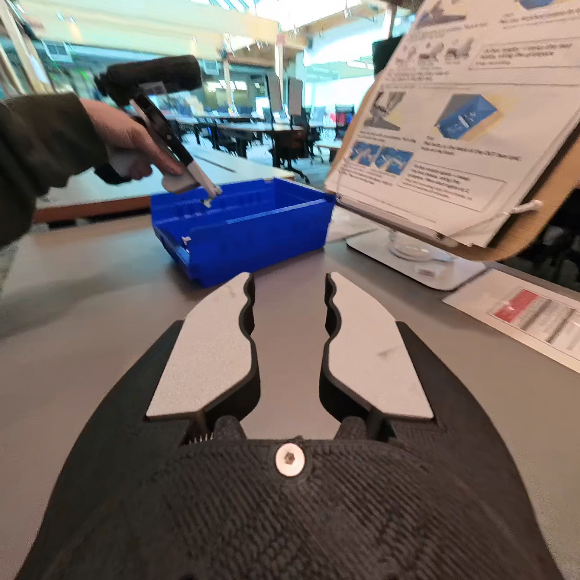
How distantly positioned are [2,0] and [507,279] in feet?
24.61

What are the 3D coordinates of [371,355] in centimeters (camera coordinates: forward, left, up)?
(7.8, -2.6, -2.1)

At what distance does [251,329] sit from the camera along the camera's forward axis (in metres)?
0.11

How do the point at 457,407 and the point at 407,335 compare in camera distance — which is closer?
the point at 457,407

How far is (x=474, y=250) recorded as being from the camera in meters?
0.30

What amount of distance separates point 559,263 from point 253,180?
212.0 cm

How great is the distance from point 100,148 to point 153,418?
0.38 metres

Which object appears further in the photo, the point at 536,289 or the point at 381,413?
the point at 536,289

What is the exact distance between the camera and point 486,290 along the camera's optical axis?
1.294 ft

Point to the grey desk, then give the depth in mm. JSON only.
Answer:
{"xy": [78, 298], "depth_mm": 360}

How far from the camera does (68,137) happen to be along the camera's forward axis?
0.27 m

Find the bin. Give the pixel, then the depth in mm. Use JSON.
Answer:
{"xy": [251, 232], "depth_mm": 374}

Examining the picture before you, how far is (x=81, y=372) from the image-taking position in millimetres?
260

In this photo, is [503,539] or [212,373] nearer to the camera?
[503,539]

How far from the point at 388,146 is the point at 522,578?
0.47 meters

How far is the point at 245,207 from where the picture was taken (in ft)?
1.84

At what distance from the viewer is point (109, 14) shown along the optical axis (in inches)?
175.59

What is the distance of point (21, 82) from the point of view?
4151 millimetres

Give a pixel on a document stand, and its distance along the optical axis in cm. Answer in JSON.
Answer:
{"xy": [470, 125], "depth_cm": 31.3}

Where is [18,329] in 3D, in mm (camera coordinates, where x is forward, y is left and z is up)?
(307, 342, -50)
